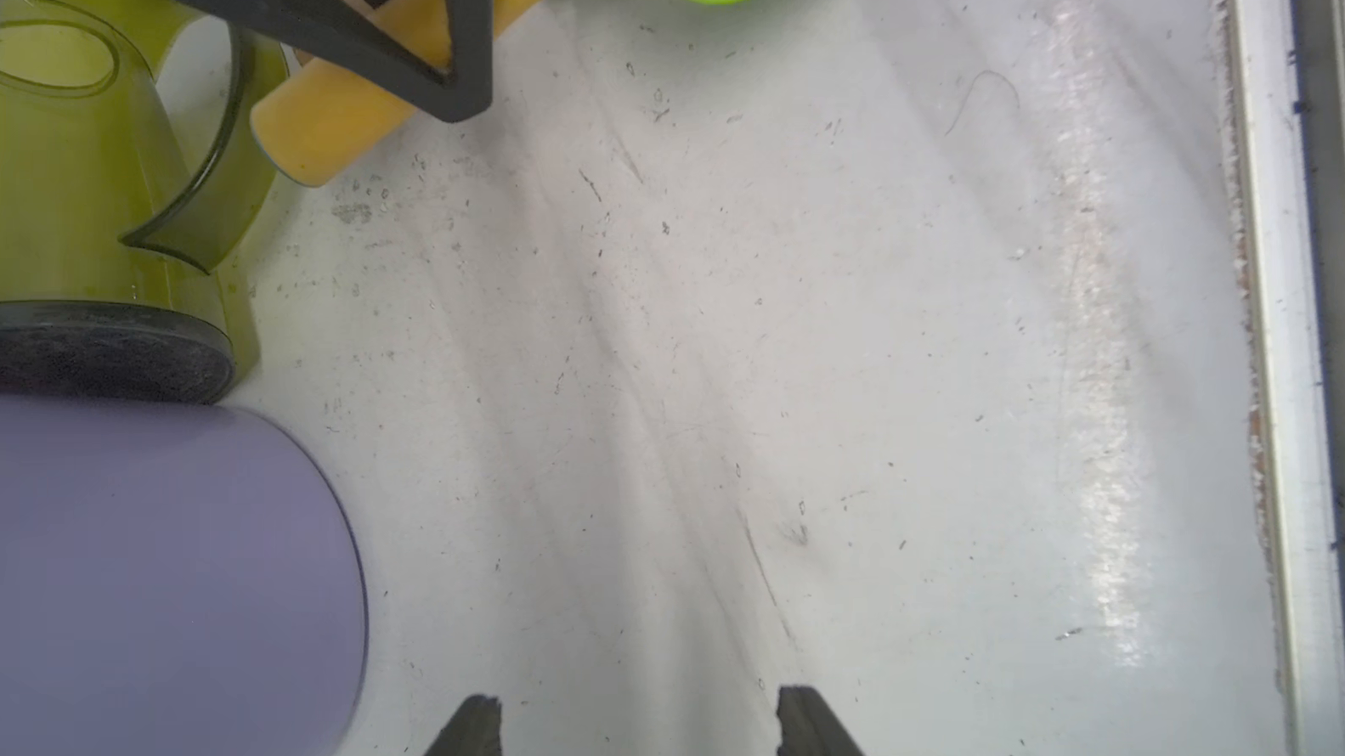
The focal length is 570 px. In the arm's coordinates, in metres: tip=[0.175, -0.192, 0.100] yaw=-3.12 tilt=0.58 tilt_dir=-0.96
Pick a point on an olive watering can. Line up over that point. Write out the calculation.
Olive watering can: pixel (4, 248)
Spot straight below the gripper: (714, 564)
Error right in the image ≈ -0.195 m
Error up in the image ≈ 0.091 m
Image right, in the arm's axes = (cos(yaw), sin(yaw)) = (cos(-3.12), sin(-3.12)) = (-1.000, -0.022)
Image up, in the arm's axes = (-sin(yaw), cos(yaw)) = (0.022, -1.000)
Move = error right * image right + error up * image up = -0.195 * (-1.000, -0.022) + 0.091 * (0.022, -1.000) = (0.197, -0.087) m
Target = tip + move = (0.175, -0.192) + (0.197, -0.087) = (0.372, -0.279) m
Distance to move = sqrt(0.197^2 + (-0.087)^2) = 0.215 m
Lined up before moving (within 0.02 m)? 0.215 >= 0.02, so no
